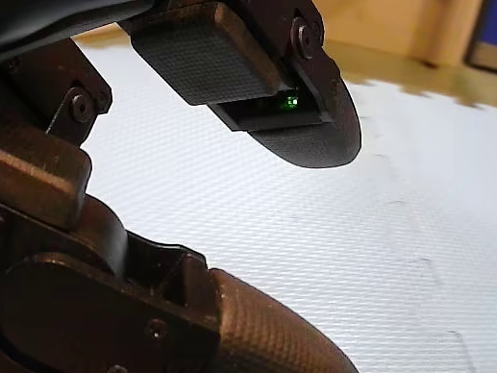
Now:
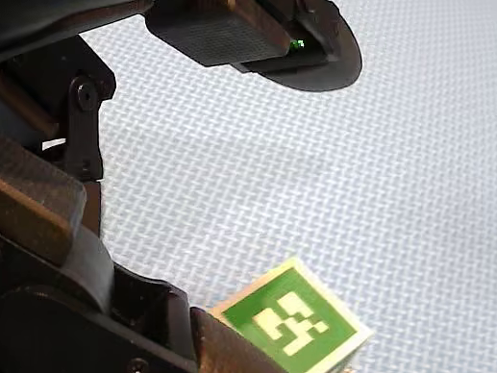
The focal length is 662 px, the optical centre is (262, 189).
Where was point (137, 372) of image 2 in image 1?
on the gripper
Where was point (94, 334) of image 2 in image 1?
on the gripper
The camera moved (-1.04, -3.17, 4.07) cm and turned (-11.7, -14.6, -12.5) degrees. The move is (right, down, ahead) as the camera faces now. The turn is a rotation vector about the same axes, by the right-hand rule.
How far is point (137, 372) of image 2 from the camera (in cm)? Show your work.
In image 1: it moves with the camera, so can't triangulate
Depth: about 8.2 cm
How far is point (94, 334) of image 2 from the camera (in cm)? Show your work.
In image 1: it moves with the camera, so can't triangulate
Depth: about 8.0 cm
